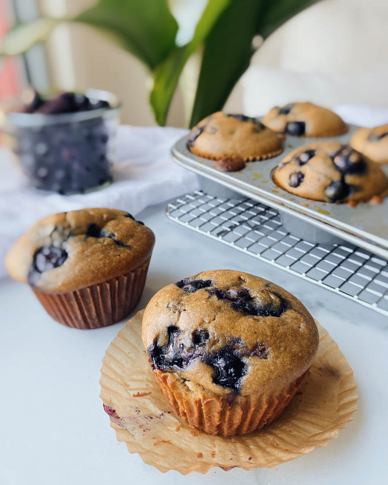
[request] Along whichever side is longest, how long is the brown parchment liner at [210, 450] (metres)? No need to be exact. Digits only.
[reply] 0.11
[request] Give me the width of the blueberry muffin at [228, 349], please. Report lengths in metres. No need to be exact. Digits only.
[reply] 0.07
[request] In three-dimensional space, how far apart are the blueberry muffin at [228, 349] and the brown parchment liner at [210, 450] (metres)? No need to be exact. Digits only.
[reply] 0.04
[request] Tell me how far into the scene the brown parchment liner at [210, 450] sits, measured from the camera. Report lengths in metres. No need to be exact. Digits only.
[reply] 0.28
